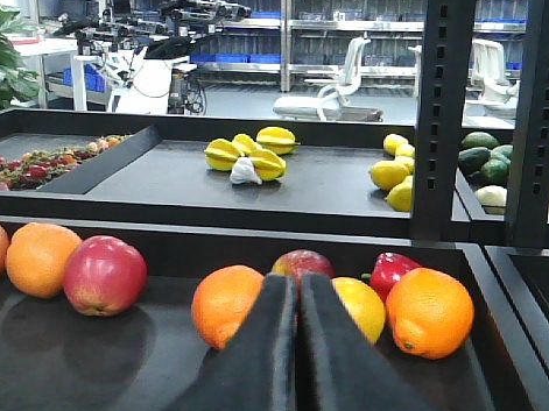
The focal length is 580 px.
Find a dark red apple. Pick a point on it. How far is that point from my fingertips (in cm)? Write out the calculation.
Where the fingertips would meet: at (296, 315), depth ≈ 12.0 cm
Dark red apple: at (105, 275), depth ≈ 66.9 cm
Ahead = object depth - fingertip depth = 66.9 - 12.0 = 54.9 cm
Right of the fingertips ≈ -21.9 cm
Down from the fingertips ≈ 9.0 cm
Total distance = sqrt(ahead^2 + right^2 + down^2) = sqrt(54.9^2 + (-21.9)^2 + 9.0^2) = 59.8 cm
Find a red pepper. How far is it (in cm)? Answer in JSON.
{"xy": [393, 266], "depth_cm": 70.3}
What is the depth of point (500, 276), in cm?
68.2
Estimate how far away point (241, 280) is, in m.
0.625
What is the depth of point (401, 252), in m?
0.764
